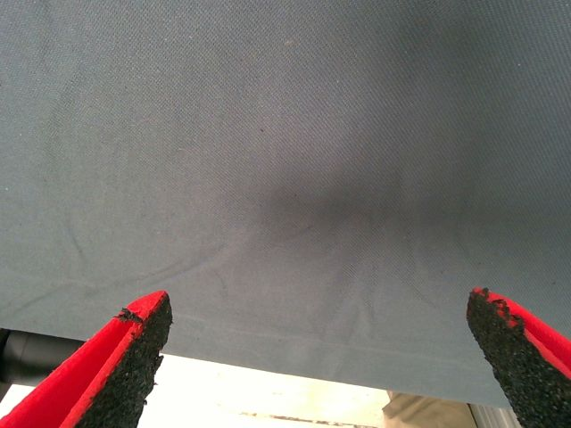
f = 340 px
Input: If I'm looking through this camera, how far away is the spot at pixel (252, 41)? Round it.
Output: Around 12 cm.
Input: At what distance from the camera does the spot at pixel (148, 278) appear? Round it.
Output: 20 cm or so.
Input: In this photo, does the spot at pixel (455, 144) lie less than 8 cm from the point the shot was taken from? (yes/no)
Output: no
